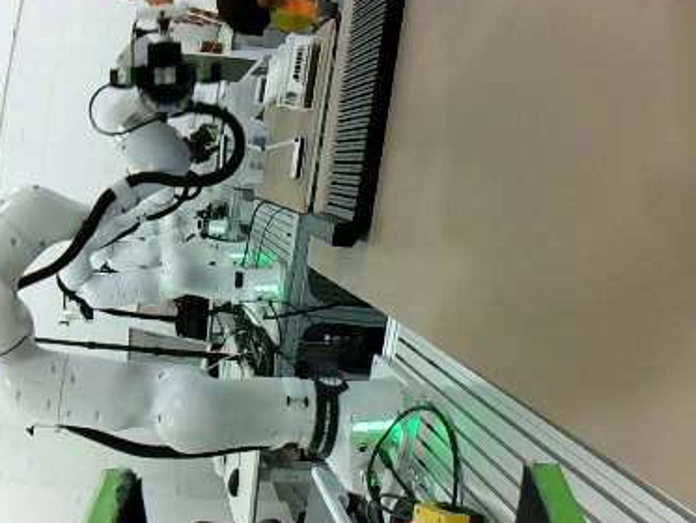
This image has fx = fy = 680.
Depth-wise, of the point at (131, 408) and the point at (28, 75), the nearer is the point at (131, 408).
The scene depth at the point at (327, 294) is 87.5 in.
The point at (573, 195) lies at a distance from the point at (131, 408) of about 28.1 in.
In this image, the depth of the point at (443, 340) is roughly 24.9 in.
The z-distance from the camera to the point at (573, 195) is 18.1 in.
The photo places the point at (640, 316) at a depth of 14.8 in.
The depth of the point at (312, 327) is 94.4 in.
